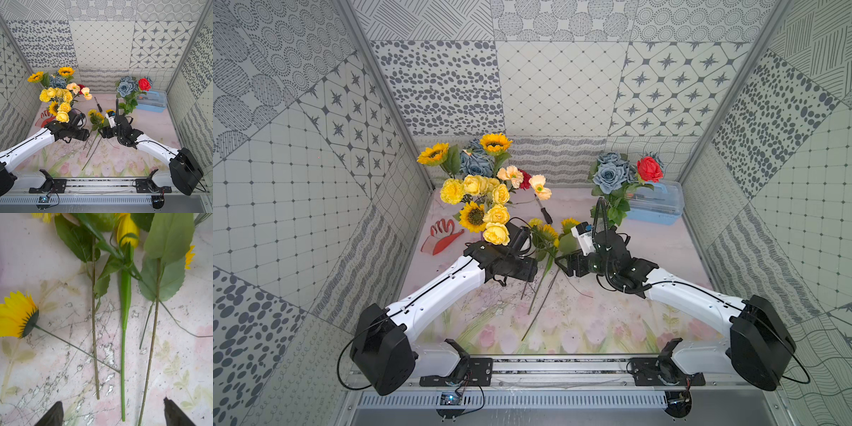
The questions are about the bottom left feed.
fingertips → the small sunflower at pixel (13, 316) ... 15 cm
